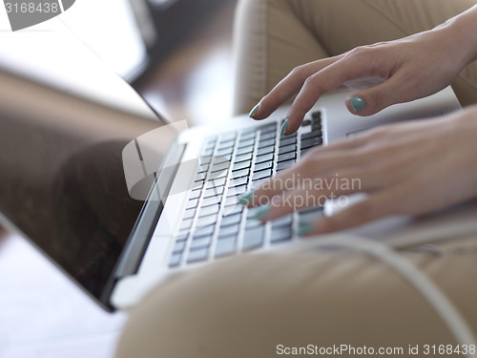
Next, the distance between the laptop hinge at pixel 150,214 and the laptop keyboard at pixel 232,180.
I'd say 3 inches.
